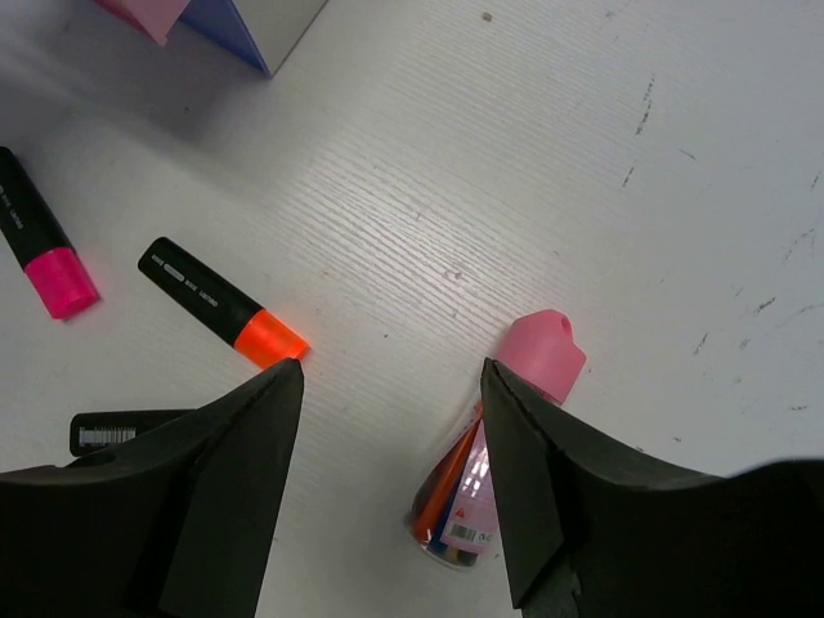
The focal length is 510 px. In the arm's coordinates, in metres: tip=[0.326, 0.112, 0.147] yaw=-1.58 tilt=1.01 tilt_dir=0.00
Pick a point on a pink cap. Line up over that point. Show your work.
Pink cap: at (542, 353)
Going straight down, the gripper lands at: (402, 374)
Offset right in the picture ≈ 0.069 m
Offset up in the picture ≈ 0.011 m
Picture right, in the arm's axes = (cos(yaw), sin(yaw)) = (cos(-1.58), sin(-1.58)) = (-0.009, -1.000)
Picture up, in the arm's axes = (-sin(yaw), cos(yaw)) = (1.000, -0.009)
Move = offset right × picture right + offset up × picture up = 0.069 × (-0.009, -1.000) + 0.011 × (1.000, -0.009) = (0.010, -0.069) m
Goal = tip + move = (0.326, 0.112) + (0.010, -0.069) = (0.336, 0.043) m
Distance to move = √(0.010² + (-0.069)²) = 0.070 m
Lined up already (within 0.02 m)? 0.070 ≥ 0.02, so no
